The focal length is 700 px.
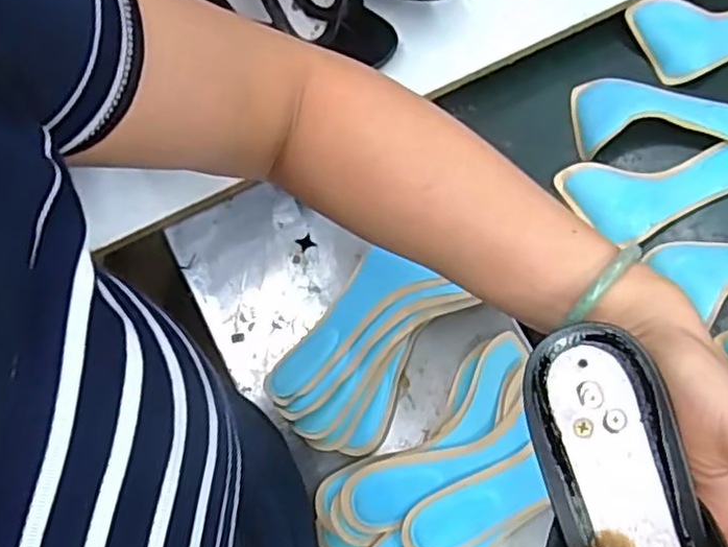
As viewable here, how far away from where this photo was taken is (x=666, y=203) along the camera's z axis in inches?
24.14

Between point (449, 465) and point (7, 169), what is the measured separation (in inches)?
15.23

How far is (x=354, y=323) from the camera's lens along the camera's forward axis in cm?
57.3

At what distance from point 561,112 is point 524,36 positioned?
0.08 metres

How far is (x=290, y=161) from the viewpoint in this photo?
1.128ft

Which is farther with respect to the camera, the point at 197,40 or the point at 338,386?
the point at 338,386

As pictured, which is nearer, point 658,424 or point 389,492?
point 658,424

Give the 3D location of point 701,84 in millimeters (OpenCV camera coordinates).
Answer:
(328, -184, 657)

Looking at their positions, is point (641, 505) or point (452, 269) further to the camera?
point (452, 269)

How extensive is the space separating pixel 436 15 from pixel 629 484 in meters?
0.51

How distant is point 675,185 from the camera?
0.62 meters

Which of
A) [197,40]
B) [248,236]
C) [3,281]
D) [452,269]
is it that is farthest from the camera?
[248,236]

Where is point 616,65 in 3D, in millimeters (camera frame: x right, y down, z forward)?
(252, -207, 682)

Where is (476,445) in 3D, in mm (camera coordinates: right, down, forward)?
(84, 128, 511)

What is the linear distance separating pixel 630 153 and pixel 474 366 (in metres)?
0.26

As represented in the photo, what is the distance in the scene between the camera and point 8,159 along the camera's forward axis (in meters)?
0.20

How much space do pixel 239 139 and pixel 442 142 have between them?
9.4 cm

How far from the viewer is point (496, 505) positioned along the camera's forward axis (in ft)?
1.65

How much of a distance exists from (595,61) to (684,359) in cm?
48.6

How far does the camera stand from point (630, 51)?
2.231 ft

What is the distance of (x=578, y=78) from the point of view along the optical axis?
678mm

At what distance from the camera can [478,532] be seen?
0.50 m

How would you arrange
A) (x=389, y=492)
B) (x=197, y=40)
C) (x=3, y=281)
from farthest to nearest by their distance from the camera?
(x=389, y=492) > (x=197, y=40) > (x=3, y=281)
